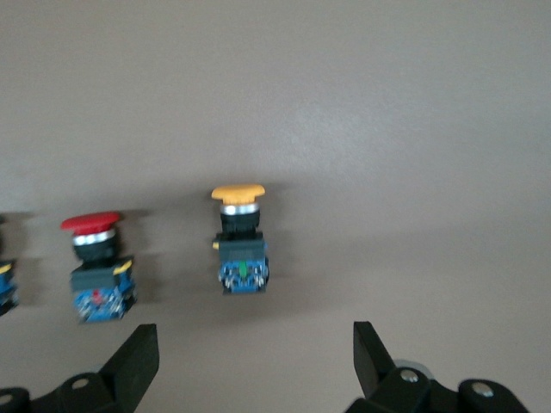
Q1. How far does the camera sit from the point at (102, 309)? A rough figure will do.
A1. 25 cm

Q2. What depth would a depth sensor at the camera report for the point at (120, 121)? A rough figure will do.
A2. 26 cm

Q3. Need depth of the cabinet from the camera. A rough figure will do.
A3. not in the image

